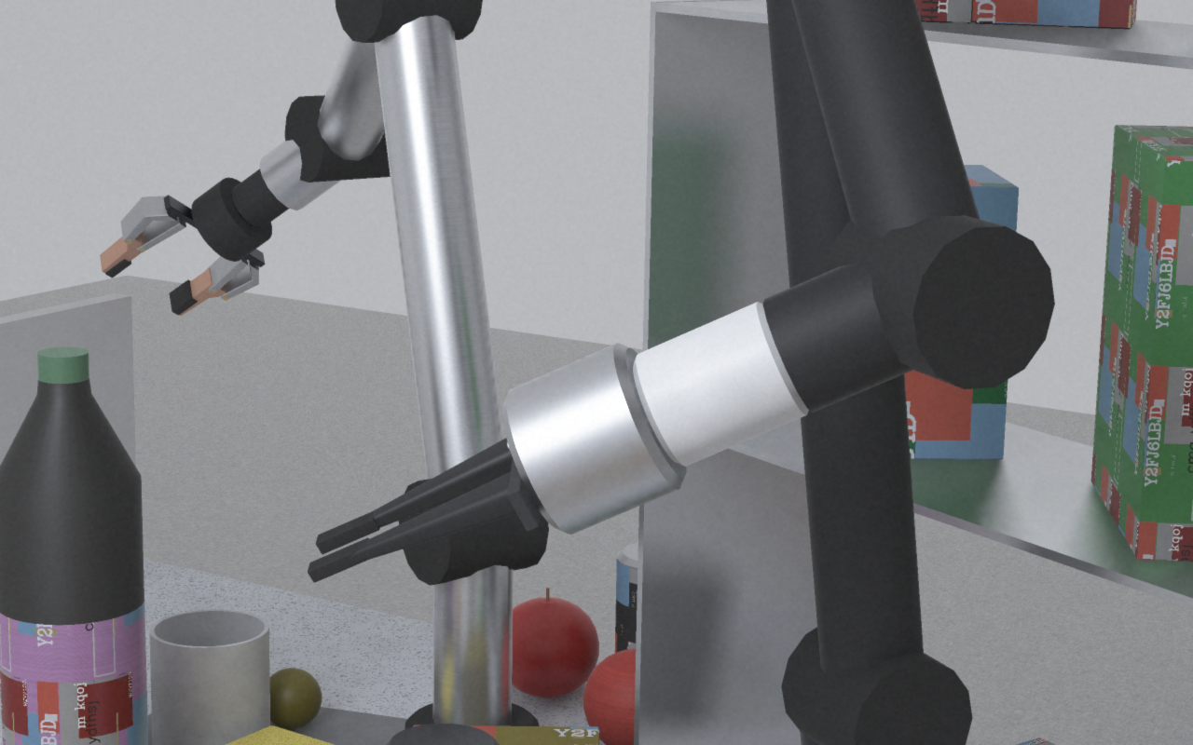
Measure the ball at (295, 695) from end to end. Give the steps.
Real size ≈ 4.1 cm
Endpoints: (295, 668), (295, 727)
Size in the image = 727 - 668 = 59 px
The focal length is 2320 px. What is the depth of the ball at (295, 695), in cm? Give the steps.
Depth = focal length × real size / size in the image = 2320 × 4.1 / 59 = 161.2 cm
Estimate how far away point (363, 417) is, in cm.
582.0
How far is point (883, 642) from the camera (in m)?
1.179
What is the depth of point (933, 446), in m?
1.365
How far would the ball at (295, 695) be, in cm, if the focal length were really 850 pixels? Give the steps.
Depth = focal length × real size / size in the image = 850 × 4.1 / 59 = 59.1 cm
